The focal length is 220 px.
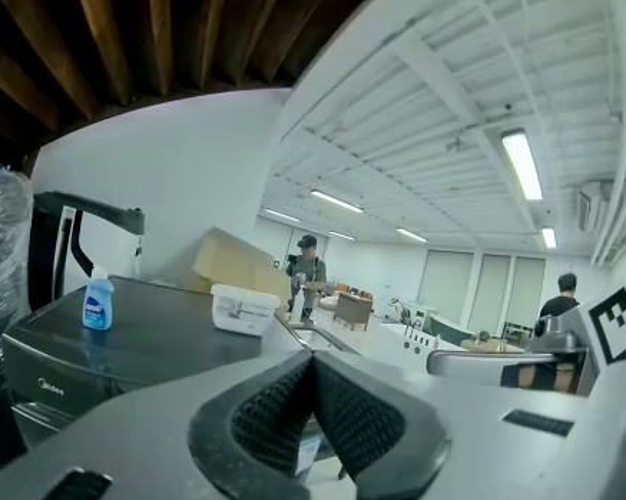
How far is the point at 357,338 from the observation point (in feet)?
13.65

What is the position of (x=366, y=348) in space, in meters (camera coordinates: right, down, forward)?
(0.955, 1.775, 3.634)

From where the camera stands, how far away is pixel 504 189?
2.34 m

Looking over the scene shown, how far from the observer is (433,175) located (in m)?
2.73

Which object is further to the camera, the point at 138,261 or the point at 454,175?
the point at 454,175

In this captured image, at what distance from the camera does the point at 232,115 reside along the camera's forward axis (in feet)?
4.93

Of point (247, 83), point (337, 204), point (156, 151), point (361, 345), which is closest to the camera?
point (156, 151)

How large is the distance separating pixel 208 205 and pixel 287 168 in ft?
8.50

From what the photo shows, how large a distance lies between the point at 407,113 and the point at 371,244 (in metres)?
4.12

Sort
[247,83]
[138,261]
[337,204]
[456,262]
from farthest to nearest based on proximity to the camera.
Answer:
[456,262] > [337,204] > [247,83] > [138,261]

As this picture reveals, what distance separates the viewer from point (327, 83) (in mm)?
1402

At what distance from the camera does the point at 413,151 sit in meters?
2.35

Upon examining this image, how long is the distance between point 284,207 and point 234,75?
3981 mm

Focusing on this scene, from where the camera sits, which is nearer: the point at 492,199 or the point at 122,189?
the point at 122,189

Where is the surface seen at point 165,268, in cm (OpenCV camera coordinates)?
(-106.1, 13.7, 136.9)

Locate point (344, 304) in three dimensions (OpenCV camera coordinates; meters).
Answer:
(0.720, 1.242, 4.814)

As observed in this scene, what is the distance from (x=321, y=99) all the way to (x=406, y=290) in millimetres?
4732

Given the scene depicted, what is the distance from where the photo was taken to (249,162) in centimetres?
167.8

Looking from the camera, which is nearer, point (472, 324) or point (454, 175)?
point (454, 175)

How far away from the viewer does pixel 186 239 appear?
1450 millimetres

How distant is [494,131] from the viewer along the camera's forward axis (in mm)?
1471

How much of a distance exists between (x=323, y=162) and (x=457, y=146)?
214.4cm

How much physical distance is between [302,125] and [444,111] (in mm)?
1587
